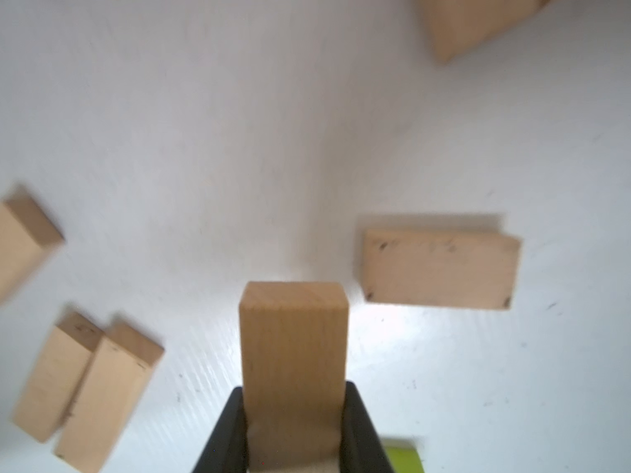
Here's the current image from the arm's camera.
### Quick check: width of the block at x=428, y=268?
Best guess: 3.0 centimeters.

### how long is the block at x=428, y=268 actually, not in the image
Estimated 6.1 centimeters.

### Say how far the plain plank at x=293, y=315 is from the block at x=428, y=268.
~7.5 centimeters

### Say which is more distant from the camera: the block at x=428, y=268 or the plain plank at x=293, y=315.
I'd go with the block.

